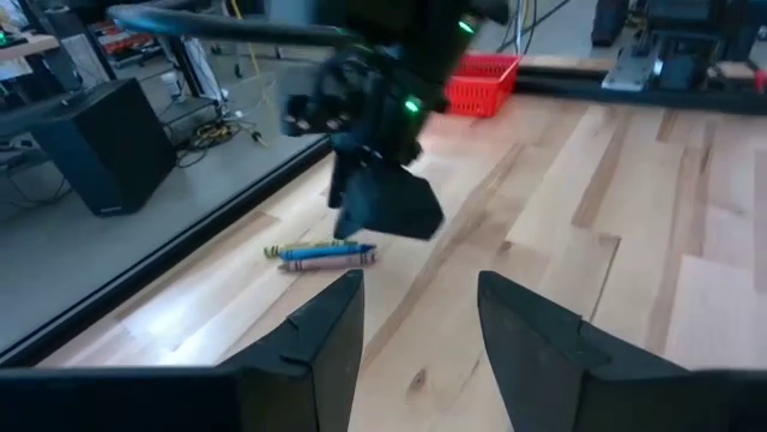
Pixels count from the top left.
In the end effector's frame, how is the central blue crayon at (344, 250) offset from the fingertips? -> Left by 5.0 centimetres, then down by 9.4 centimetres, then forward by 23.3 centimetres
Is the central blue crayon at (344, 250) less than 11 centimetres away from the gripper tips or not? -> No
